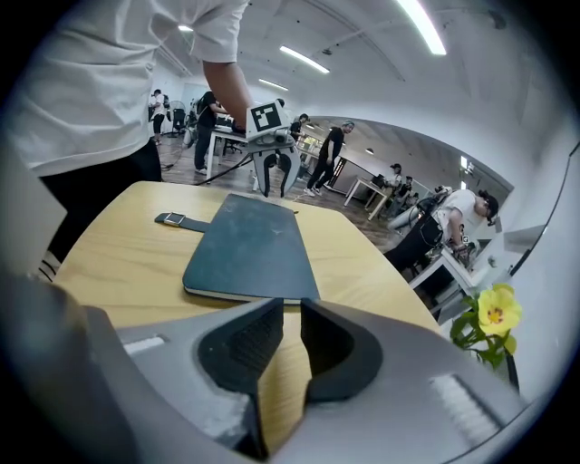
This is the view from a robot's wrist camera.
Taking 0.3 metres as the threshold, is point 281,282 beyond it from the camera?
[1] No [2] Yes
1

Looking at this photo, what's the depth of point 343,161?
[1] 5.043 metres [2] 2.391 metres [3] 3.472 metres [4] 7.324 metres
3

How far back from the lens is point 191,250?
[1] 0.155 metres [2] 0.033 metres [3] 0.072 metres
1

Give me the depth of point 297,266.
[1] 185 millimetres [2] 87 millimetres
1

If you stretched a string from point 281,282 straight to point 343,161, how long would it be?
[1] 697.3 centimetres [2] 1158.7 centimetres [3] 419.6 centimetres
3

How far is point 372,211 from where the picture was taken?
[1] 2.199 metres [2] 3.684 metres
2

